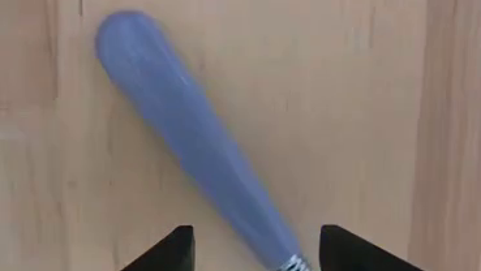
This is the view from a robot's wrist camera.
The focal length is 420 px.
Does the lilac-handled spoon near (x=200, y=166) lie closer than 0.016 m to the tips of the claw?
A: Yes B: No

B

